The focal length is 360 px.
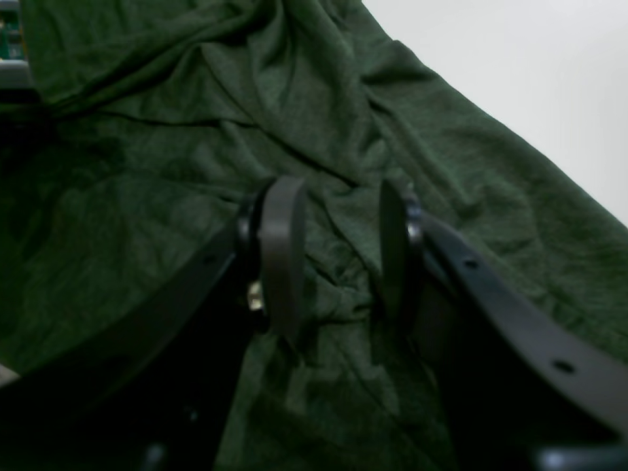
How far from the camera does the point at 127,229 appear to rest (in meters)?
0.221

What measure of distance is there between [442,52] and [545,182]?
9.9 cm

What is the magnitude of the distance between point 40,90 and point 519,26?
33.1 cm

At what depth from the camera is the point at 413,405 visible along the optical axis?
165 mm

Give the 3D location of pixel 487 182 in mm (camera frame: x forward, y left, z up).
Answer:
(181, -90, 28)

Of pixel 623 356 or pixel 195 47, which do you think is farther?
pixel 195 47

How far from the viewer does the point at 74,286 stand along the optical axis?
0.230 m

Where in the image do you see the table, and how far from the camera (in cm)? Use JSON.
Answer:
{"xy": [573, 99], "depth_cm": 18.5}

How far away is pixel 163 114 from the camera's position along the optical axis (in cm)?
24.3

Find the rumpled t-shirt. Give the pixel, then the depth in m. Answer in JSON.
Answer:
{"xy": [179, 164], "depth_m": 0.232}

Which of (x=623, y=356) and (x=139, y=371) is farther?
(x=623, y=356)

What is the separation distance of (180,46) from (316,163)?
137mm

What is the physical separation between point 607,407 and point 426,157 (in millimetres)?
162

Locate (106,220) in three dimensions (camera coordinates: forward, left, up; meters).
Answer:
(0.229, 0.127, 0.009)

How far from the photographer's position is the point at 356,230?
190mm

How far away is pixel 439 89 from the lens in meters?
0.199

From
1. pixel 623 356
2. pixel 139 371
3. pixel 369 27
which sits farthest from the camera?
pixel 369 27

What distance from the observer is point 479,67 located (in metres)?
0.201

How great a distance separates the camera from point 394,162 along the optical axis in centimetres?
19.7
